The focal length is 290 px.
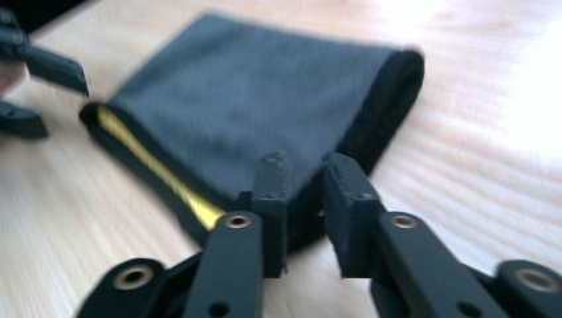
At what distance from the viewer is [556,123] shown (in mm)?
145

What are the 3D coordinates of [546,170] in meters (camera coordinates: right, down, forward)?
(0.123, 0.005, 0.132)

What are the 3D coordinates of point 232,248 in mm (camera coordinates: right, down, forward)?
(-10, 19, 61)

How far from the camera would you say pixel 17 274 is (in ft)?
0.56

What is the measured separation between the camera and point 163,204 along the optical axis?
175mm

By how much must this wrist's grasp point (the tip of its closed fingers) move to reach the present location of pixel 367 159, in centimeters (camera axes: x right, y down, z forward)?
(3.8, -0.6, 4.3)

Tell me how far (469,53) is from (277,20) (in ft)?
0.54

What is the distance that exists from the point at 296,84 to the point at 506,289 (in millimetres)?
168

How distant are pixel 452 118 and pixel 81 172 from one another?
0.829 ft

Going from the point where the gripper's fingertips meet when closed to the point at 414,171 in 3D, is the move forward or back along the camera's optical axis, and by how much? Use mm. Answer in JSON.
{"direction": "forward", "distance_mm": 36}

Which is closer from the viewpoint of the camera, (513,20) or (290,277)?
(290,277)

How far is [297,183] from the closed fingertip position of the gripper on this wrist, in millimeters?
37

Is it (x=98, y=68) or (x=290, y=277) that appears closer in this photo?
(x=290, y=277)

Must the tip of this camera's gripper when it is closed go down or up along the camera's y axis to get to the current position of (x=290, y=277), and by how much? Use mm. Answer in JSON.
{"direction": "down", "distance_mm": 48}

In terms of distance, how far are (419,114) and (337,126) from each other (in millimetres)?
49

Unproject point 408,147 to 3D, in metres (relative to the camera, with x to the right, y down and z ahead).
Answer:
(0.070, -0.006, 0.158)

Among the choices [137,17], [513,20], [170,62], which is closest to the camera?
[513,20]

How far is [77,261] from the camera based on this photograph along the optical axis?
166 mm

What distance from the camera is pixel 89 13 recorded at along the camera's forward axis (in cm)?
42.6

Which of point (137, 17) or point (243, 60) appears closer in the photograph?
point (243, 60)

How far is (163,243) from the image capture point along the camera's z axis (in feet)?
0.52

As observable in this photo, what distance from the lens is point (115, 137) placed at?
0.711 ft

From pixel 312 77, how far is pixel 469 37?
0.368 ft

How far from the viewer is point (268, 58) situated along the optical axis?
0.23 m

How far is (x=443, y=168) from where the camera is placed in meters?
0.14

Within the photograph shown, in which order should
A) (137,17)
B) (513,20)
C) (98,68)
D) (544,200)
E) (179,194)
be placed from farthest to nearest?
(137,17) > (98,68) > (513,20) > (179,194) > (544,200)

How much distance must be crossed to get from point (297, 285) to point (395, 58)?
13.5cm
